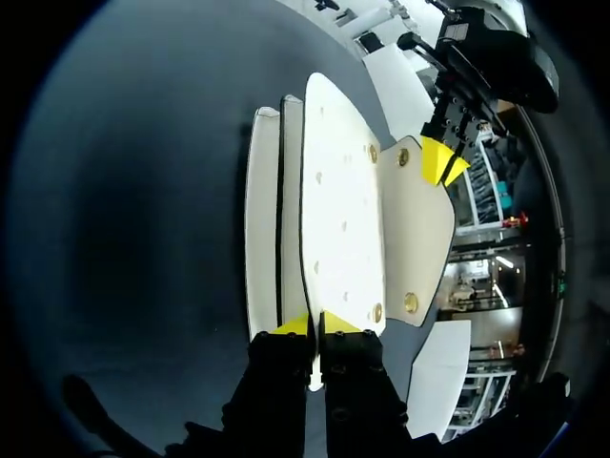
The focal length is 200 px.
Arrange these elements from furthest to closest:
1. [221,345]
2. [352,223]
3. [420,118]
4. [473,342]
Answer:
[473,342] → [420,118] → [352,223] → [221,345]

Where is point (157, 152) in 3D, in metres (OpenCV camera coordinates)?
(-0.102, -0.055, 0.092)

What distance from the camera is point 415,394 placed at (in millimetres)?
359

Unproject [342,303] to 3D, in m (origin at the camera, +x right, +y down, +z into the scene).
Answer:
(0.018, 0.046, 0.130)

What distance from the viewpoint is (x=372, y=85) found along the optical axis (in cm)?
45.5

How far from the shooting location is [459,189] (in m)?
2.148

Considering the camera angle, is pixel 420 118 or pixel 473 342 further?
pixel 473 342

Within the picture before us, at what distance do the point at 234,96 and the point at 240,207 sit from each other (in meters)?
0.106

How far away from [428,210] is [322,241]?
0.110 m

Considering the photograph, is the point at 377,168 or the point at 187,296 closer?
the point at 187,296

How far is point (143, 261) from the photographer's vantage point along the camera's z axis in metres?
0.083

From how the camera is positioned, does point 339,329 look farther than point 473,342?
No

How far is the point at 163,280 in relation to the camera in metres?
0.091

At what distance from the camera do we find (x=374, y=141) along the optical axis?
0.680 ft

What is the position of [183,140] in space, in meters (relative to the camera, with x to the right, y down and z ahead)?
(-0.092, -0.066, 0.106)

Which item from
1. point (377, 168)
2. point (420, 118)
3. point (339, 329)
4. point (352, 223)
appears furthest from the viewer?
point (420, 118)

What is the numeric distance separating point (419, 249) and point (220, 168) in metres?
0.178

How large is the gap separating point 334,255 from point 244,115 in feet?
0.460

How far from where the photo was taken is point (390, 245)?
193mm

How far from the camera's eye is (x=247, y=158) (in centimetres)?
14.6

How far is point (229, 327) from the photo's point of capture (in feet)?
0.384

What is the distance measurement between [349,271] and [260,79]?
0.690ft

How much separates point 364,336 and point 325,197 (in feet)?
0.262
